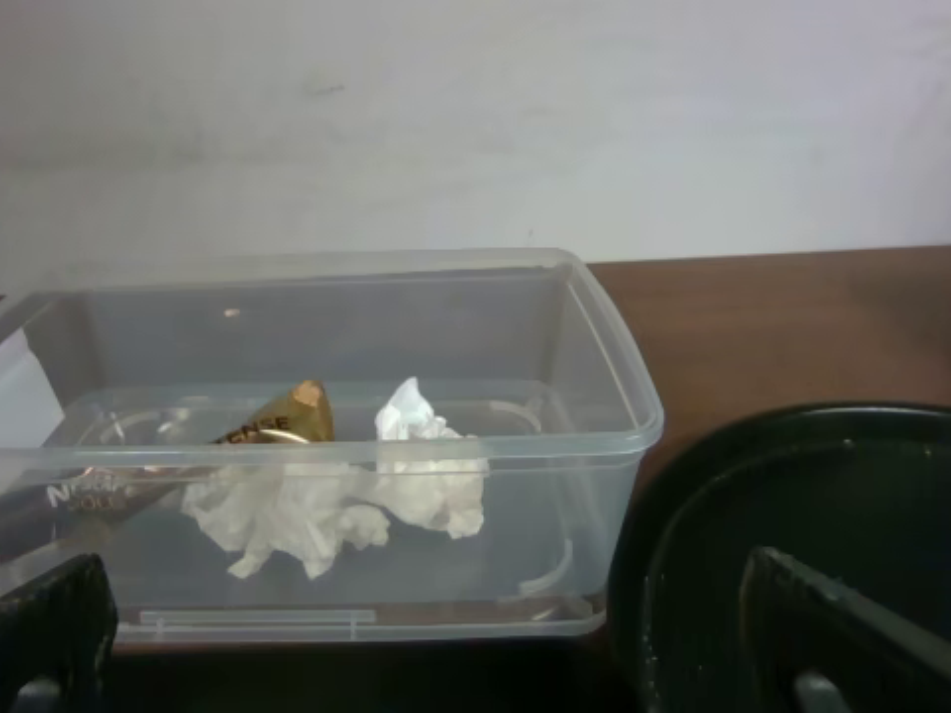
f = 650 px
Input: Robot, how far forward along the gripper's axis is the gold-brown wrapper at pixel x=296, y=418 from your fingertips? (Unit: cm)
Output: 21.2cm
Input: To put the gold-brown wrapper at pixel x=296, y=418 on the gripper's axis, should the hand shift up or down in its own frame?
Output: down
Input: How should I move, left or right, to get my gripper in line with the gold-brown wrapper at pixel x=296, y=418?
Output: left
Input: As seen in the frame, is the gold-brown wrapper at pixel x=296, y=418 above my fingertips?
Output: yes
